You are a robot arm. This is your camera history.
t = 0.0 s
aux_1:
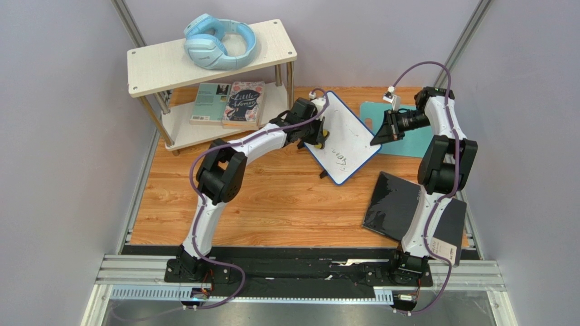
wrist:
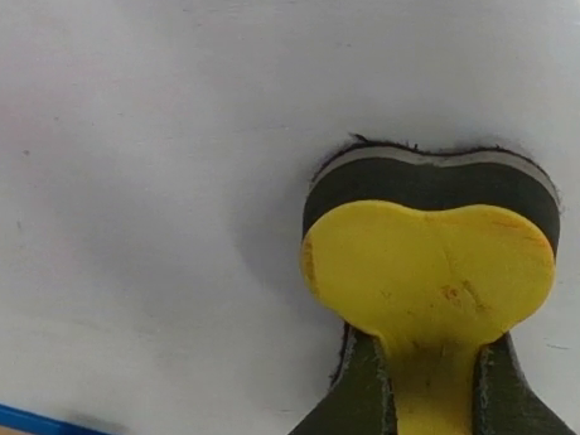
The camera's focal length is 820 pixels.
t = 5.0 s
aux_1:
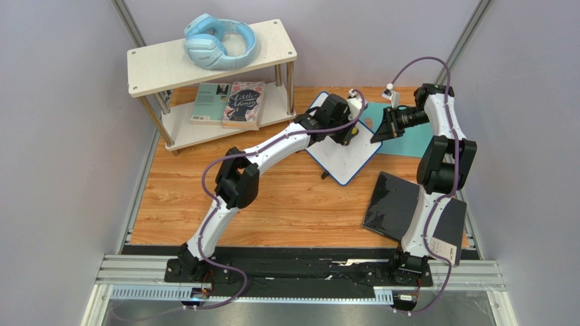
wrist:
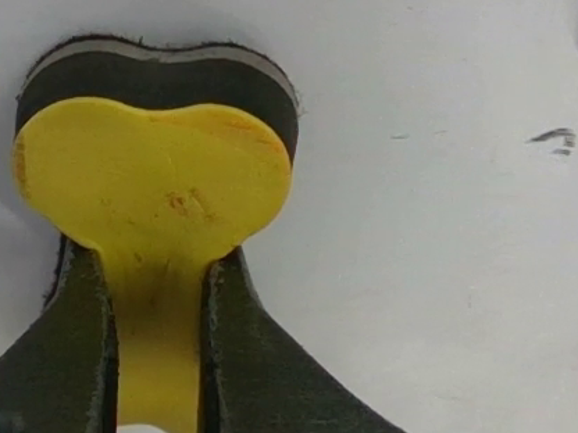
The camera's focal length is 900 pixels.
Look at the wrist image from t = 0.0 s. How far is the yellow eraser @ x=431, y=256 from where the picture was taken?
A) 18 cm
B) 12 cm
B

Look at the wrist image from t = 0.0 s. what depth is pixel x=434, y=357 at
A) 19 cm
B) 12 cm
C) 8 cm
B

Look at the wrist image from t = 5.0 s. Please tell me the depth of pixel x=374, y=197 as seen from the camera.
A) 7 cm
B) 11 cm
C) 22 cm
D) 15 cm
D

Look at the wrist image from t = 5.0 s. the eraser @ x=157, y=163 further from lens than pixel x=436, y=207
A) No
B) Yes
A

